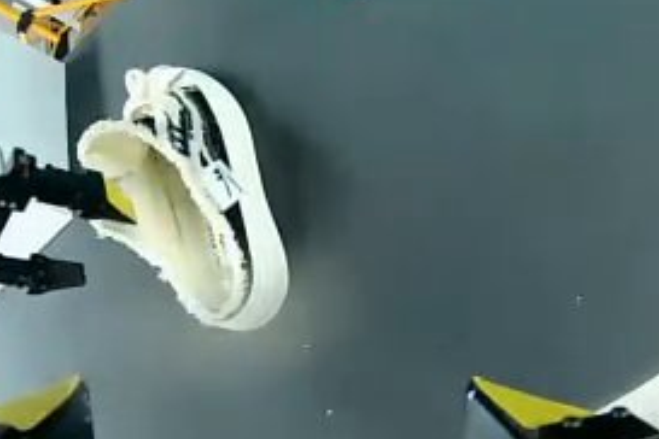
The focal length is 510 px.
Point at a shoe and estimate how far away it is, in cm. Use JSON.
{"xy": [191, 206], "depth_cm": 37.1}
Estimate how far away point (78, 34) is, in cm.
225.6
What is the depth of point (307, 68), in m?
0.42
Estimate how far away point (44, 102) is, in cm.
63.2
